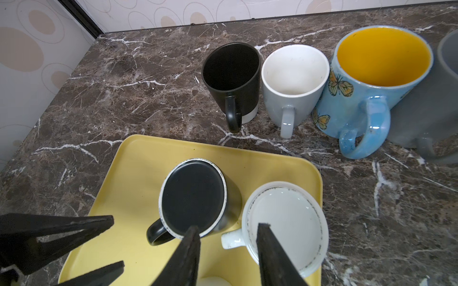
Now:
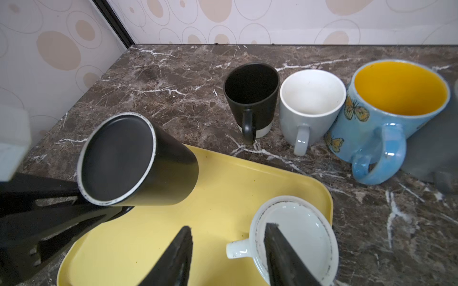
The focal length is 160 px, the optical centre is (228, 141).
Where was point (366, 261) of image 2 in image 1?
[356, 230]
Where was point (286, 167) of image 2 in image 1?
[275, 150]
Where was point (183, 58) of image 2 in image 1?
[158, 44]
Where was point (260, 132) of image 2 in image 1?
[246, 117]
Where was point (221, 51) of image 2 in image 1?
[198, 32]
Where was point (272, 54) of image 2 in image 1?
[252, 30]
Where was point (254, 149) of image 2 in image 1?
[242, 135]
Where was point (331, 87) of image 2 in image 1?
[314, 62]
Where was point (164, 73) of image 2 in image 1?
[139, 63]
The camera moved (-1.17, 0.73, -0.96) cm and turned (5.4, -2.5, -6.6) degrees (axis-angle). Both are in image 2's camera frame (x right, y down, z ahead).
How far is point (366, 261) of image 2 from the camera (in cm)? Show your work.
Match in image 1: (356, 230)
Lens distortion: small, but non-square pixels can throw off triangulation
Depth ≈ 19.7 cm
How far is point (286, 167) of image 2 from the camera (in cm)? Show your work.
Match in image 1: (275, 150)
Lens distortion: small
Corrected for the turn = (275, 150) rotated by (-5.4, 2.5, 6.6) degrees = (281, 171)
Parallax in x = 281 - 286 = -5 px, too small to triangulate
Depth ≈ 27.6 cm
